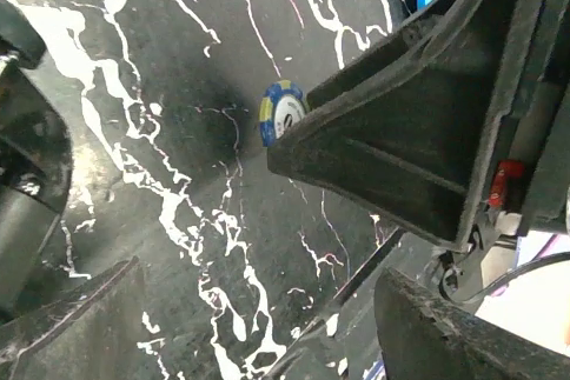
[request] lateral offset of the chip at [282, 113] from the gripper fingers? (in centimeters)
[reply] 1.0 centimeters to the right
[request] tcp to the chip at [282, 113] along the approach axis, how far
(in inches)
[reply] ~3.3 inches
